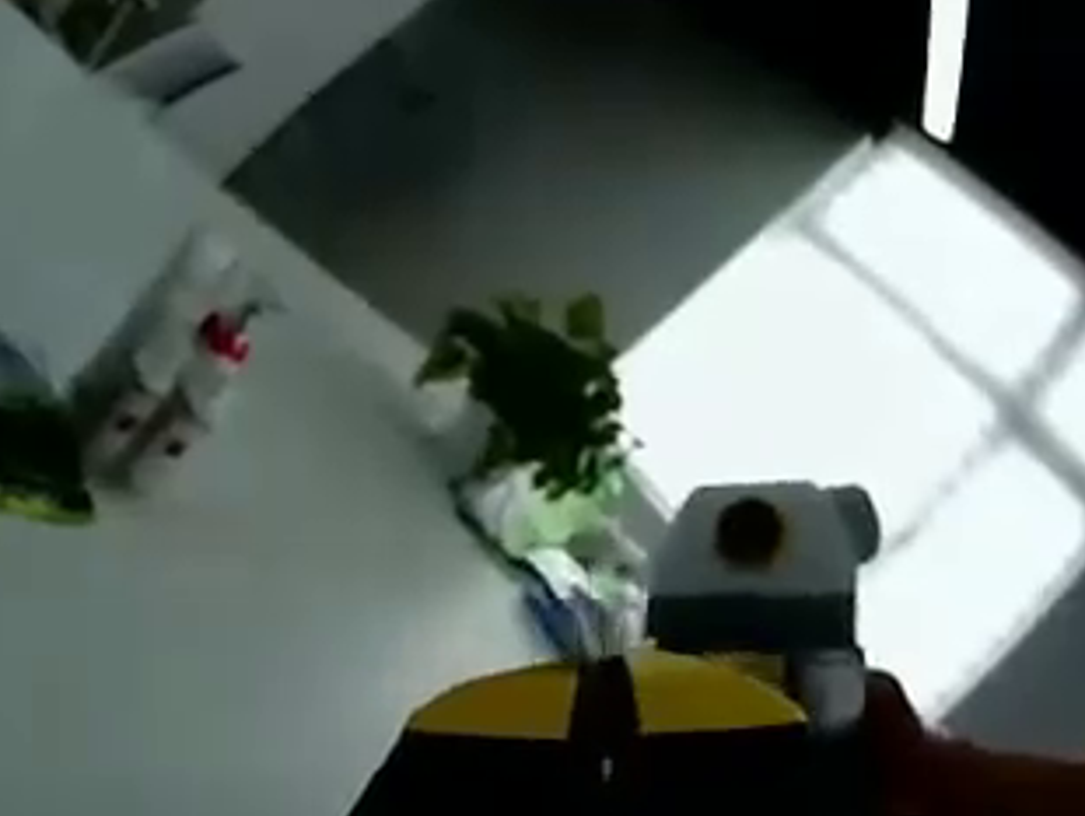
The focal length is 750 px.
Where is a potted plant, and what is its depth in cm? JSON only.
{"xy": [572, 439], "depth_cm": 123.6}
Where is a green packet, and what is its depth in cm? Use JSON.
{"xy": [5, 450], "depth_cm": 32.2}
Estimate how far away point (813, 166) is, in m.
2.95
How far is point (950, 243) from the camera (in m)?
2.69
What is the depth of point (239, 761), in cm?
32.7
